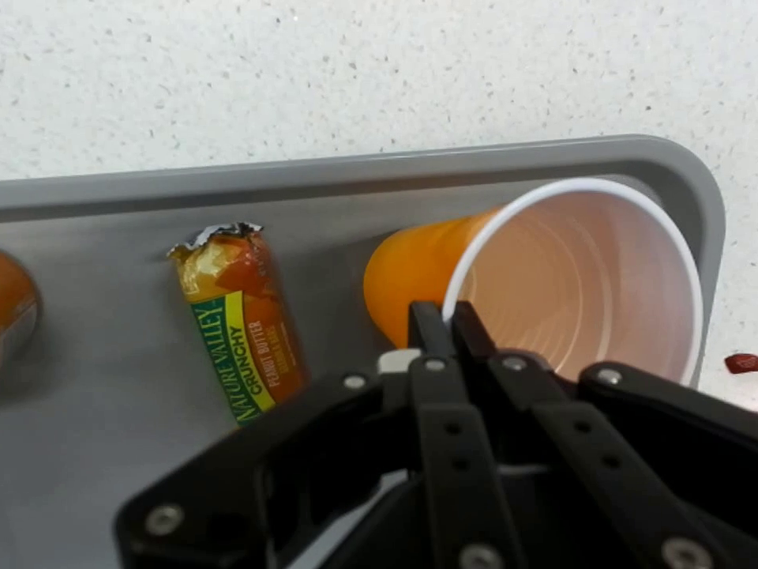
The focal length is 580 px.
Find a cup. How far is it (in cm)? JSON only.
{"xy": [570, 276], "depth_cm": 21.6}
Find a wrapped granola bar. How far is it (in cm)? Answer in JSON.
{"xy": [238, 332], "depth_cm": 26.1}
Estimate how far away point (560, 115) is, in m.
0.274
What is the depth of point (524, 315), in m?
0.236
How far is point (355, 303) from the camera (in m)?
0.291
